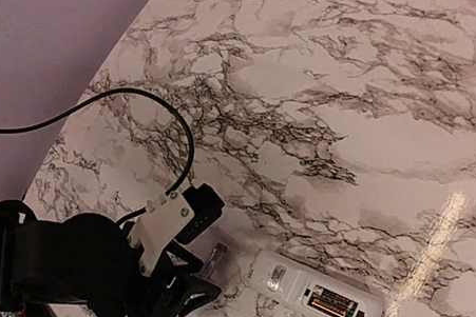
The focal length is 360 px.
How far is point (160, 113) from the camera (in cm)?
53.2
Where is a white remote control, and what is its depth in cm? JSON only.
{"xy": [347, 310], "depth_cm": 31.7}
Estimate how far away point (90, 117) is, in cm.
61.6
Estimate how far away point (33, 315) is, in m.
0.515
